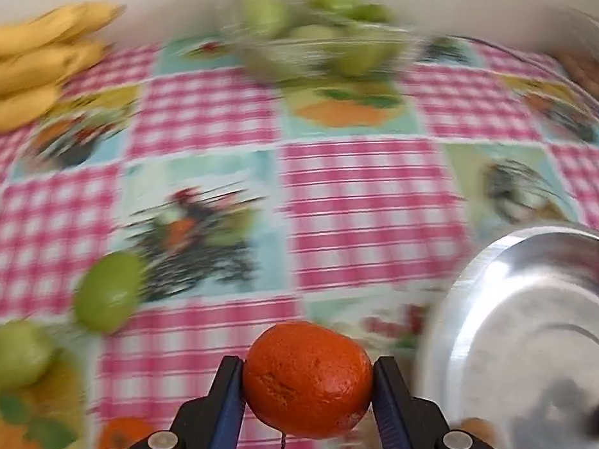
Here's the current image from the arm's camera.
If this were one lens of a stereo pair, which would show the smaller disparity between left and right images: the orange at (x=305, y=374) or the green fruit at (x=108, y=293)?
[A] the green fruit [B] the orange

A

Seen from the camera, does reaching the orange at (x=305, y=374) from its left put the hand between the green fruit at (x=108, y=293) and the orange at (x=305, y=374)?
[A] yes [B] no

A

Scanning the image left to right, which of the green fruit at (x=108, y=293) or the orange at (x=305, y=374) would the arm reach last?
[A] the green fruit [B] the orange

B

